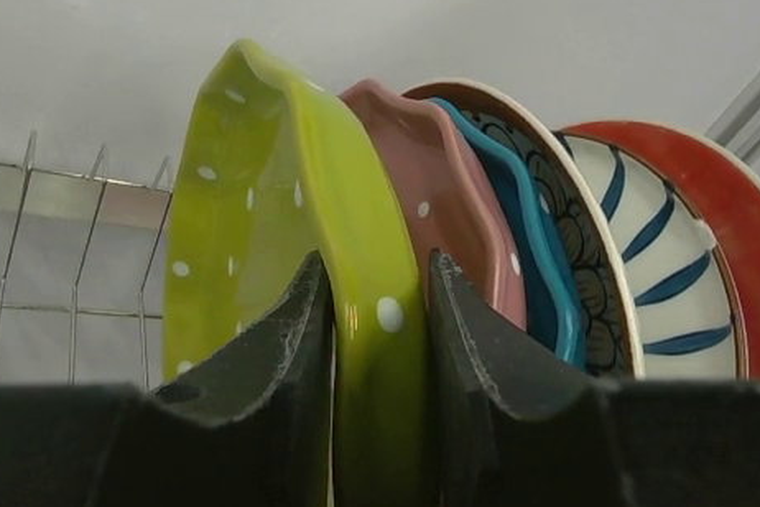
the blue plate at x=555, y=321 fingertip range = 0.058 m
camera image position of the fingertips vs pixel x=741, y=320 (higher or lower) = higher
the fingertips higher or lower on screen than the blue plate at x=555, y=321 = higher
